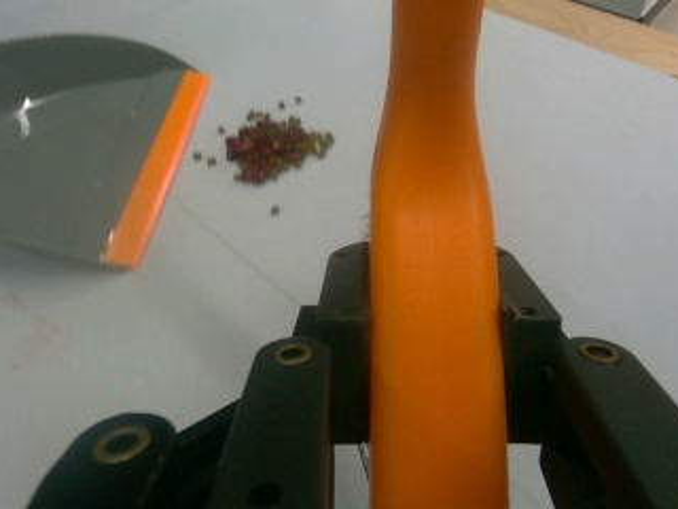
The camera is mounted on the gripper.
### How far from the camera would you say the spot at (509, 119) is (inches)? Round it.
about 12 inches

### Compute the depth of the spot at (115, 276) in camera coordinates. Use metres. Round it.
about 0.25 metres

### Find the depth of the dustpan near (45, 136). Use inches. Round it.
about 13 inches

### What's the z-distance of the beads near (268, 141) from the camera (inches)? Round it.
about 11 inches

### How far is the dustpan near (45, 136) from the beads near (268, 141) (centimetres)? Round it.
about 16 centimetres

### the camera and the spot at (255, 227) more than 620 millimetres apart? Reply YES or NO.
NO

